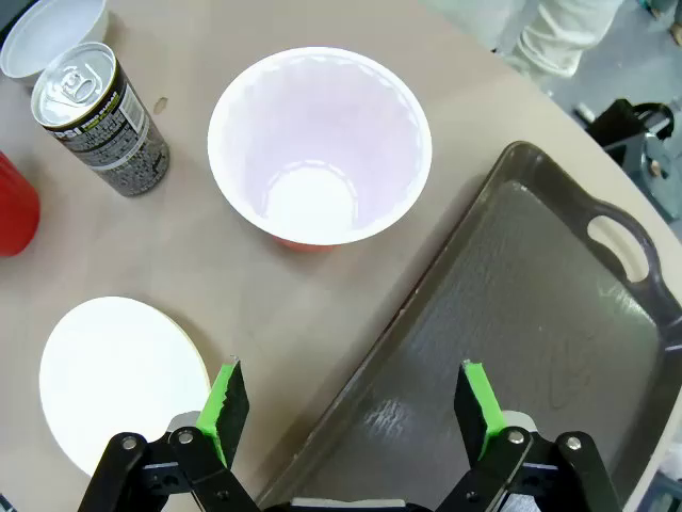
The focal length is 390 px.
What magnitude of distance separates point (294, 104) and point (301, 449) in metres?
0.190

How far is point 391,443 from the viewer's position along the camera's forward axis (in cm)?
23.8

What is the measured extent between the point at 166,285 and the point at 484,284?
0.220 meters

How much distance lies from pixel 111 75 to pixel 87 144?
0.039 m

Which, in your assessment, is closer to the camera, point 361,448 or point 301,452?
point 301,452

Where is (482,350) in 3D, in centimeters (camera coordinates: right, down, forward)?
(9.9, 6.1, 25.6)

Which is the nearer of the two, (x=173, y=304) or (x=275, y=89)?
(x=275, y=89)

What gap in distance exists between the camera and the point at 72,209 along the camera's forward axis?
0.782 ft

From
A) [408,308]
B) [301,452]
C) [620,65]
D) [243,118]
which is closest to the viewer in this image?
[243,118]

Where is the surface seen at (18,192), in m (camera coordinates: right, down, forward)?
(-0.226, -0.049, 0.199)

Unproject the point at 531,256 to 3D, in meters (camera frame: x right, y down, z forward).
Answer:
(0.145, -0.005, 0.272)

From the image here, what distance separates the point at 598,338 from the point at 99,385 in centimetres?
36.1

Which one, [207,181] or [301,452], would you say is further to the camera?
[207,181]

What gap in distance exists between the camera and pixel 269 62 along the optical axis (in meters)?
0.158

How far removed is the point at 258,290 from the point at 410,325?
10.3cm

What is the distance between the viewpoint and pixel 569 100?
45.67 inches

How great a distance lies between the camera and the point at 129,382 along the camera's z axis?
0.185 m

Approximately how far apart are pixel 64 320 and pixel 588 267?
37.7 centimetres

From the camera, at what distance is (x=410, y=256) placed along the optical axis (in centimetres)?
26.3

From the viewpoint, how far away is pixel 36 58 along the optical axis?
0.797ft

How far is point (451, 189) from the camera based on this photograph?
10.82 inches

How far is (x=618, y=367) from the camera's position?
266 millimetres

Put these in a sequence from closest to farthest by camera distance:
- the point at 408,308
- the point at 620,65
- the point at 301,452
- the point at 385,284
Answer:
the point at 301,452 → the point at 408,308 → the point at 385,284 → the point at 620,65
